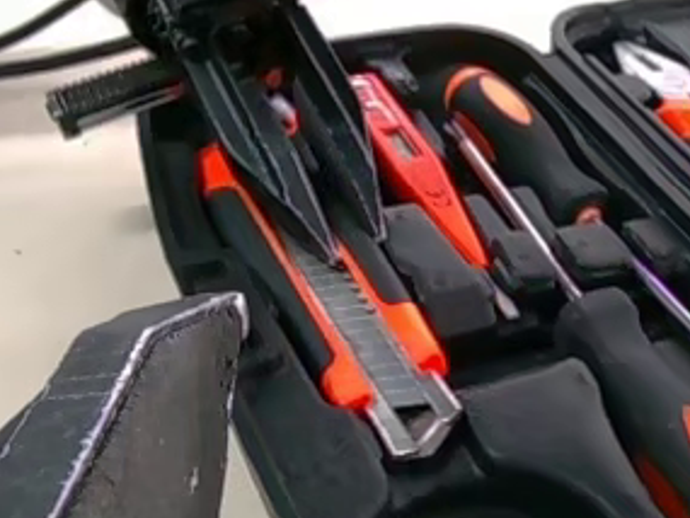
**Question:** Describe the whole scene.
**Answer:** An open black tool case sits on a pale surface, with tools fitted into molded slots. A black and orange utility knife, a red tester-style screwdriver and black and orange screwdrivers are visible, with part of a pair of pliers at the upper right. Dark gripper parts reach in from the top and the lower left.

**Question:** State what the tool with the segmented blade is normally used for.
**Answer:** Cutting materials like paper or cardboard

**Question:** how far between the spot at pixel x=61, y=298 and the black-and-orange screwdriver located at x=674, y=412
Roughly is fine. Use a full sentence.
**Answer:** The distance from the spot at pixel x=61, y=298 to the black-and-orange screwdriver located at x=674, y=412 is 0.17 meters.

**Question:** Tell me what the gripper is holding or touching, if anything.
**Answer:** Possibly touching the utility knife; contact is unclear

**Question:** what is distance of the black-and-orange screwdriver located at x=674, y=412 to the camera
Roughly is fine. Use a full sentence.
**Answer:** The black-and-orange screwdriver located at x=674, y=412 appears at a camera distance of 0.21 meters.

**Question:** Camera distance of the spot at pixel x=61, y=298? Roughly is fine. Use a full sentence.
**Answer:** In this image, the depth of the spot at pixel x=61, y=298 is roughly 0.28 meters.

